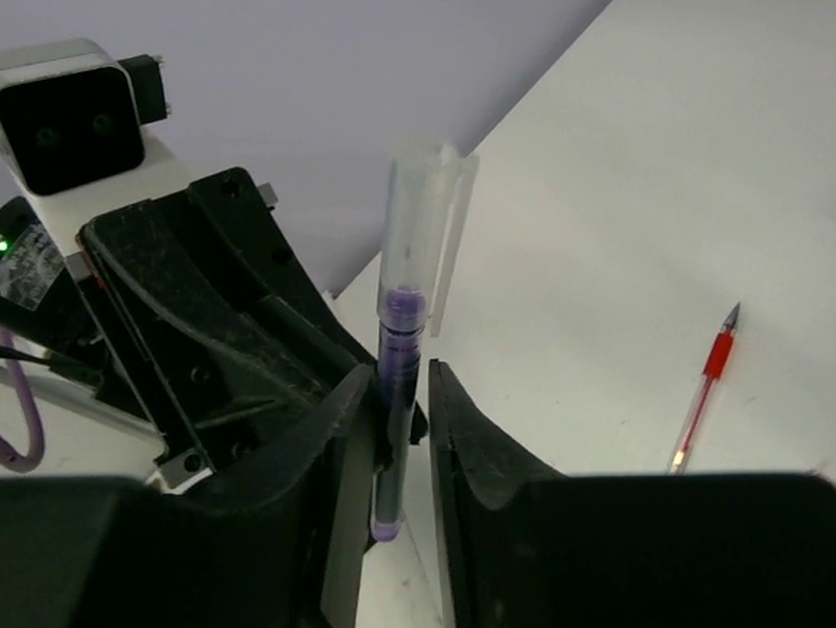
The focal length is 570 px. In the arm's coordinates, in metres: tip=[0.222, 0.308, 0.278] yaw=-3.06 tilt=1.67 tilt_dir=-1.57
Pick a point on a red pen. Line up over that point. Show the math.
Red pen: at (723, 343)
Where the gripper would land: (746, 624)
Offset right in the picture ≈ 0.051 m (as if seen from straight overhead; perspective puts the point's pixel left of the landing spot)
Offset up in the picture ≈ 0.148 m
Picture right, in the arm's axes = (cos(yaw), sin(yaw)) = (cos(-3.06), sin(-3.06)) = (-0.997, -0.082)
Picture up, in the arm's axes = (-sin(yaw), cos(yaw)) = (0.082, -0.997)
Move = offset right × picture right + offset up × picture up = 0.051 × (-0.997, -0.082) + 0.148 × (0.082, -0.997) = (-0.039, -0.152) m
New position = tip + move = (0.222, 0.308) + (-0.039, -0.152) = (0.183, 0.156) m
Distance to move = √((-0.039)² + (-0.152)²) = 0.157 m
Lined up before moving (within 0.02 m)? 0.157 ≥ 0.02, so no
